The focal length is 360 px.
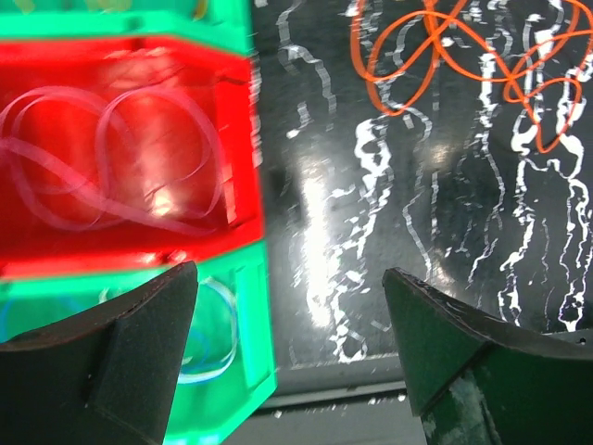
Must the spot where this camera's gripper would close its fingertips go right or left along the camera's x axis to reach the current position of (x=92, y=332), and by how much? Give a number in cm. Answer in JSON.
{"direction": "left", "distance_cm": 4.2}

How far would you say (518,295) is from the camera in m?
0.322

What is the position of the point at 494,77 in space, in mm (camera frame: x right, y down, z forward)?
(154, -117, 281)

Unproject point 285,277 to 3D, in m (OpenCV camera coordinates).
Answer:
(-0.010, 0.042, 0.295)

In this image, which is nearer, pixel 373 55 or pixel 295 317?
pixel 373 55

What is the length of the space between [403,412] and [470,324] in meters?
0.294

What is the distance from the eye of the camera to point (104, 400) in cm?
7.7

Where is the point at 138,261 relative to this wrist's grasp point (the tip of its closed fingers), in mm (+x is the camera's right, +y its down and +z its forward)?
(-86, 1, 50)

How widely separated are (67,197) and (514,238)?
0.359 m

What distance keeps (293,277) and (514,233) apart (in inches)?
7.67

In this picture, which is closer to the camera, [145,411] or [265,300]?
[145,411]

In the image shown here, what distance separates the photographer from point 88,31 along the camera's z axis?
174 millimetres

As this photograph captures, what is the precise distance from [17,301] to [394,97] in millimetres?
305

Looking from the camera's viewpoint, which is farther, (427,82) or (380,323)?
(380,323)

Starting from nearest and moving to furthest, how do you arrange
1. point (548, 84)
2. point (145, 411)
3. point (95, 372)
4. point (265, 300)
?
point (95, 372) < point (145, 411) < point (265, 300) < point (548, 84)

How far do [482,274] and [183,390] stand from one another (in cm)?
26.3

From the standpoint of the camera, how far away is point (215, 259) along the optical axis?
21.8 centimetres

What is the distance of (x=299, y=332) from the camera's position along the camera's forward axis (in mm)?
306

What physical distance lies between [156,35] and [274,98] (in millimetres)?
102

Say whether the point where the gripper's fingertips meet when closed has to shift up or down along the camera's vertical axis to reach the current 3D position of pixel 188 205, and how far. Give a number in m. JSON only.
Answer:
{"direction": "up", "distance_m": 0.035}

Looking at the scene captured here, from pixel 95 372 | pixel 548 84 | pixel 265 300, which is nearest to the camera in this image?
pixel 95 372

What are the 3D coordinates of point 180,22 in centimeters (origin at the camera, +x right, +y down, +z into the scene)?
(-6.1, -10.5, 18.4)

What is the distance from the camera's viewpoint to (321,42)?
26.2cm

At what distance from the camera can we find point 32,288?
0.198m

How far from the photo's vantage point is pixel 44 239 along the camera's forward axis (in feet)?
0.792

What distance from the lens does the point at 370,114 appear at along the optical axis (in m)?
0.276

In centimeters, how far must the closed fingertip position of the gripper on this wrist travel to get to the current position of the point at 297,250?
14.3
